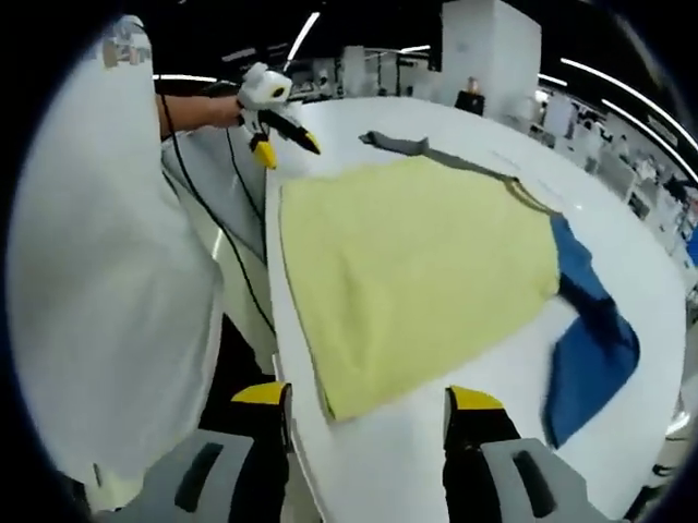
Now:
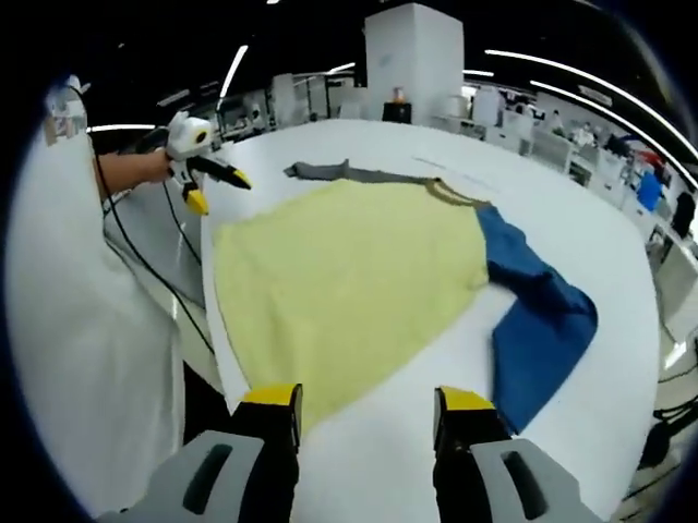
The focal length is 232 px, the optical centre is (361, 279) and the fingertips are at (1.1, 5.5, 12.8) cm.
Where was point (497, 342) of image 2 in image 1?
[558, 355]
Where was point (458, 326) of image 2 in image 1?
[527, 330]
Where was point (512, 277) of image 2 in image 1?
[578, 294]
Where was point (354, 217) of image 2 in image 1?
[435, 197]
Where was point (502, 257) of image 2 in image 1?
[571, 272]
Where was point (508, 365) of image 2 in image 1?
[564, 379]
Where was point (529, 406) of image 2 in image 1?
[571, 423]
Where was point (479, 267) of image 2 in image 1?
[552, 276]
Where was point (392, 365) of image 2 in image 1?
[463, 356]
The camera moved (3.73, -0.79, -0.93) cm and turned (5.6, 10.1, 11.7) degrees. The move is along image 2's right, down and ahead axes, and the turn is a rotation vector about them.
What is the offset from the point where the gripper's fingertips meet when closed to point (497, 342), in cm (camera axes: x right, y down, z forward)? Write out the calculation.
Same point in image 1: (558, 355)
Lens distortion: too large to triangulate
Depth by eye ≈ 17.4 cm
Right of the camera ≈ 12.1 cm
Down from the camera ≈ 5.6 cm
Offset = (right, down, depth) - fingertips = (12.1, 5.6, 17.4) - (1.1, 5.5, 12.8) = (11.0, 0.1, 4.6) cm
Is that point where the fingertips would close? no
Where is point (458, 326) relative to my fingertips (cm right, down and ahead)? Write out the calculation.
Same point in image 1: (527, 330)
Lens distortion: too large to triangulate
Depth by eye ≈ 19.6 cm
Right of the camera ≈ 8.9 cm
Down from the camera ≈ 4.2 cm
Offset = (right, down, depth) - fingertips = (8.9, 4.2, 19.6) - (1.1, 5.5, 12.8) = (7.8, -1.3, 6.8) cm
Is that point where the fingertips would close? no
